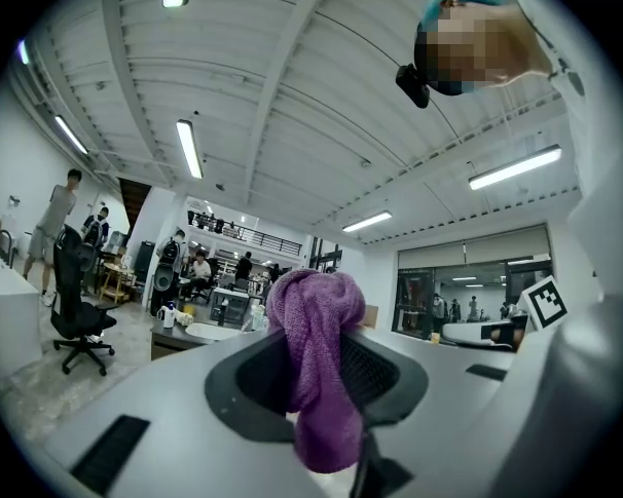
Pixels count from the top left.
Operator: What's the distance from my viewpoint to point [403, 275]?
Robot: 3818 mm
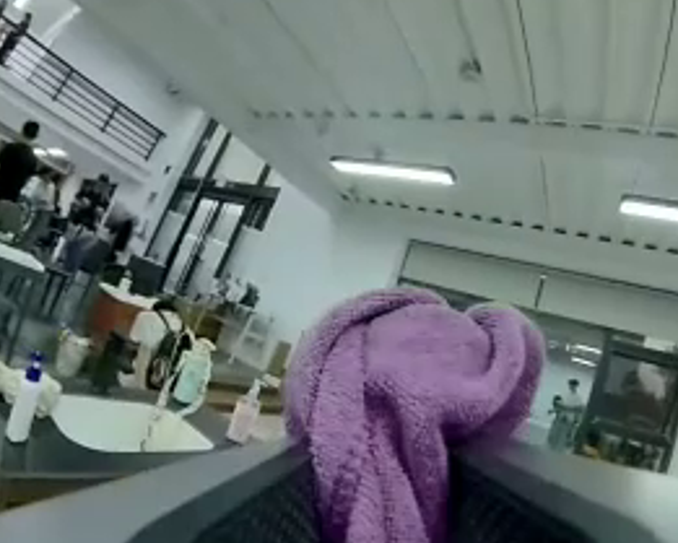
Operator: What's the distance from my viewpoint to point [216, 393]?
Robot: 3996 mm
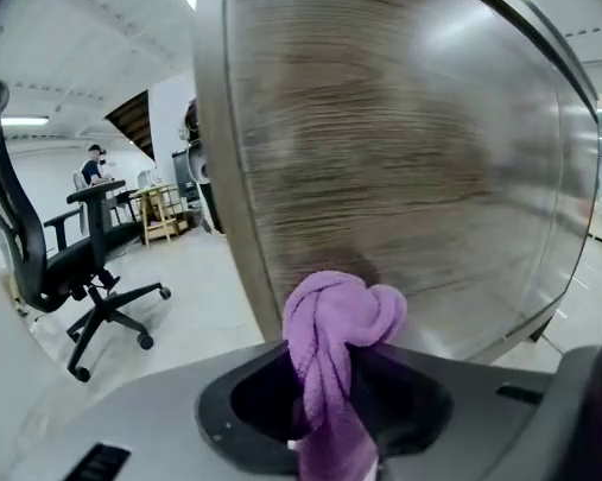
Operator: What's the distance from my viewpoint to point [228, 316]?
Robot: 706 mm
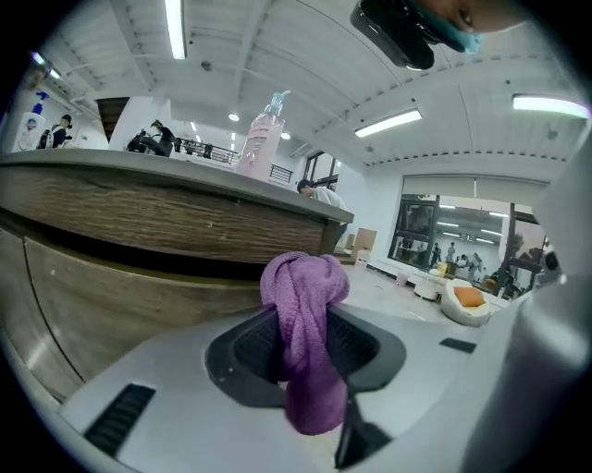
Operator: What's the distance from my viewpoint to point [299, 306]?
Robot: 83 mm
